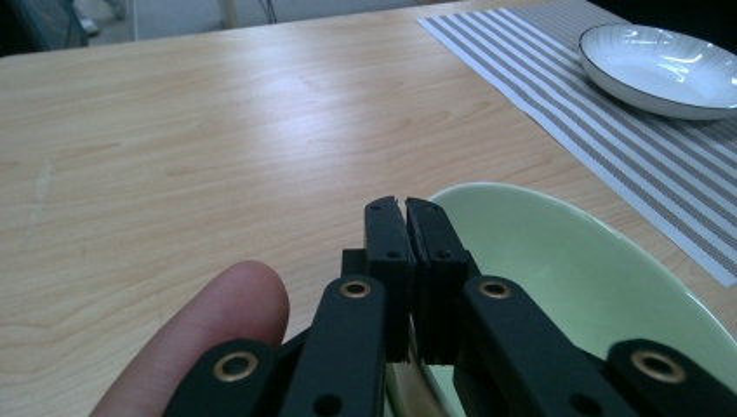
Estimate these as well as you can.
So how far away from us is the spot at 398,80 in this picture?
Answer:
40.6 cm.
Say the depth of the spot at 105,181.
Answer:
28.7 cm.
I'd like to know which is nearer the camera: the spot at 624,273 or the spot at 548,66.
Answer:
The spot at 624,273.
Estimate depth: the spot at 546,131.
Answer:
35.7 cm.
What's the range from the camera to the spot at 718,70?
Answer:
42.1 cm.
